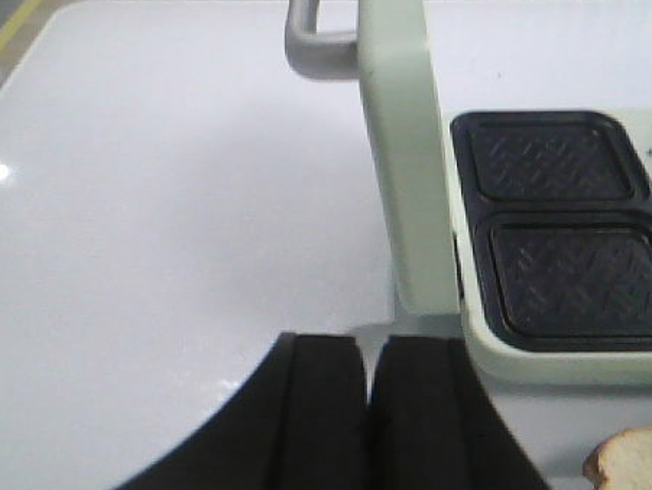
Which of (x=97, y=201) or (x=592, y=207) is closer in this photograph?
(x=592, y=207)

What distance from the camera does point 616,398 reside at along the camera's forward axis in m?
0.437

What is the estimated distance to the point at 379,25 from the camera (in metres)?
0.300

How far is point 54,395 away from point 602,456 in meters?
0.328

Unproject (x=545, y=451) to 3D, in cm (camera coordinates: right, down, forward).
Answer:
(13.0, 12.2, 41.6)

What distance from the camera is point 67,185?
2.002ft

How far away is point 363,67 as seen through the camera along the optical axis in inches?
11.40

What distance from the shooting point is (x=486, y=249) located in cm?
45.5

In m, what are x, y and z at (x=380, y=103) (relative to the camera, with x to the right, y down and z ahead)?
(0.022, -0.058, 0.287)

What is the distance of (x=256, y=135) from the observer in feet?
2.151

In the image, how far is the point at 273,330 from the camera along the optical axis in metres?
0.493

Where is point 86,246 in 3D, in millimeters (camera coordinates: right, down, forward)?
(-183, 1, 558)

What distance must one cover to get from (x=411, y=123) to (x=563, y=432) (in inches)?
9.34

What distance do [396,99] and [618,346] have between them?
209mm

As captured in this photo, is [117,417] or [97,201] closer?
[117,417]

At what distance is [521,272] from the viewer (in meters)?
0.443

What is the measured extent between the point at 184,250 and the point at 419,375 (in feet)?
1.526

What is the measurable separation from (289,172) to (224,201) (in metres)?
0.063

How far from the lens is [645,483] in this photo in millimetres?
362

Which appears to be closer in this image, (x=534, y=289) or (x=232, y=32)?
(x=534, y=289)

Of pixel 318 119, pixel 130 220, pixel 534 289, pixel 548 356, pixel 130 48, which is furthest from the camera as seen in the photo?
pixel 130 48

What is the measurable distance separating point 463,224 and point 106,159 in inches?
13.15

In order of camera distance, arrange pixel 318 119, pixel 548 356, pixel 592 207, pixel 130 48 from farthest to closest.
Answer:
1. pixel 130 48
2. pixel 318 119
3. pixel 592 207
4. pixel 548 356
